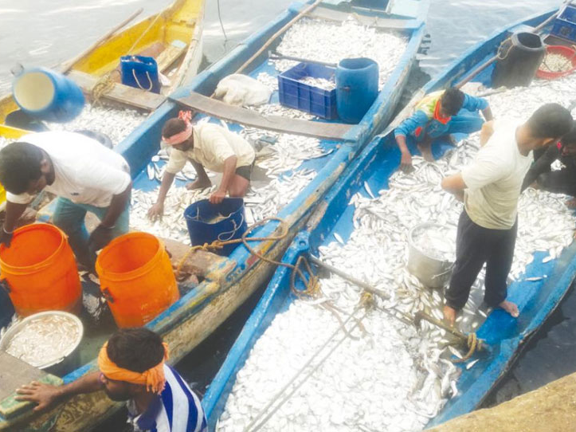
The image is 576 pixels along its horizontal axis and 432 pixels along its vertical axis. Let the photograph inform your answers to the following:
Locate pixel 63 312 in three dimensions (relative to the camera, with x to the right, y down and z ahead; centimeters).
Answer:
(-204, 87, 397)

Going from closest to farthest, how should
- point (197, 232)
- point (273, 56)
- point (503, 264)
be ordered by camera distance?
point (503, 264)
point (197, 232)
point (273, 56)

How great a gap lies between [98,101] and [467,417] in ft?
24.7

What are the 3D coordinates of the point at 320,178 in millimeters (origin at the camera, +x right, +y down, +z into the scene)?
(402, -466, 5344)

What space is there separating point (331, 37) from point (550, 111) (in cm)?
749

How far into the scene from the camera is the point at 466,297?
417cm

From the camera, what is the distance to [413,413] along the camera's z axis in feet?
11.7

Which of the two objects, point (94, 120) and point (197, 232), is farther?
point (94, 120)

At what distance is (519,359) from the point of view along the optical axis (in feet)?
16.5

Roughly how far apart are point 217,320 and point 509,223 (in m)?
3.00

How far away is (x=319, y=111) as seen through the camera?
7191mm

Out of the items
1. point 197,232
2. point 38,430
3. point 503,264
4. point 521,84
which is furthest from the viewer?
point 521,84

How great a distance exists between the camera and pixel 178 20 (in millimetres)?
10037

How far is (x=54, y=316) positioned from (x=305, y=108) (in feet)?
16.2

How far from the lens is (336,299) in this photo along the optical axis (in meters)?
4.52

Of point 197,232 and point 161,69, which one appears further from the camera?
point 161,69

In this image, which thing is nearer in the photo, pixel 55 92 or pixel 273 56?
pixel 55 92

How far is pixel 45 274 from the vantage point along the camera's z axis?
3.83 metres

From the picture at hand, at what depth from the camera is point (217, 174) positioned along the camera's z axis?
20.5ft

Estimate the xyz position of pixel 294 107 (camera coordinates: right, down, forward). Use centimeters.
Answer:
(11, -185, 741)

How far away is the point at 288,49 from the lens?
9281 millimetres

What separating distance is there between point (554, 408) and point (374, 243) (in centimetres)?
246

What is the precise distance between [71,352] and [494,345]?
3.69 meters
